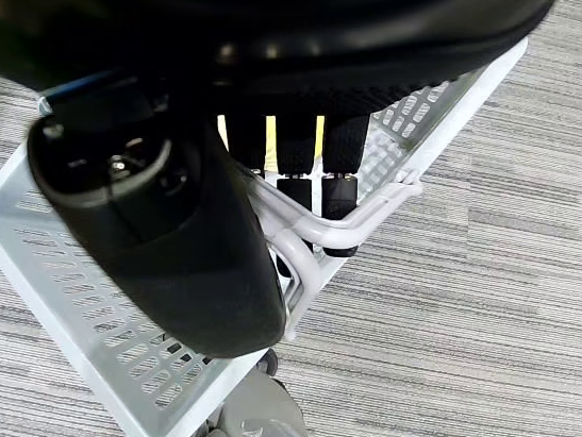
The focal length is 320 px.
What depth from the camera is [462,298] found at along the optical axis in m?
0.615

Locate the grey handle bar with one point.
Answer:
(302, 232)

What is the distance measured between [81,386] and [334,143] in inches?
24.77

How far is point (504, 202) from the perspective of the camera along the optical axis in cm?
66.5

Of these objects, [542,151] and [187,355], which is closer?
[187,355]

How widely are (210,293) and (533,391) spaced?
0.749m

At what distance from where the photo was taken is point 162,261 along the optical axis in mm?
57

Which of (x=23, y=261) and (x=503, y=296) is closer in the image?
(x=23, y=261)

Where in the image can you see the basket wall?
(85, 301)

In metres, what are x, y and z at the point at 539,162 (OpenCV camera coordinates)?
(0.517, -0.118, 0.692)

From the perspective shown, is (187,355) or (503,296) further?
(503,296)

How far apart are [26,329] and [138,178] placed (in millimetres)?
677

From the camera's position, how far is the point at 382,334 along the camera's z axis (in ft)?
1.924

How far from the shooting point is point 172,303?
66 mm

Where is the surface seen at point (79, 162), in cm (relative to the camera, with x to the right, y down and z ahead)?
(-3.4, -0.9, 5.0)

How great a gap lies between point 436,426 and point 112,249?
0.679 m

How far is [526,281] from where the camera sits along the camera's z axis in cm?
63.4

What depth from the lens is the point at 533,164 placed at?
0.690 metres

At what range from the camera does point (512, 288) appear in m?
0.628
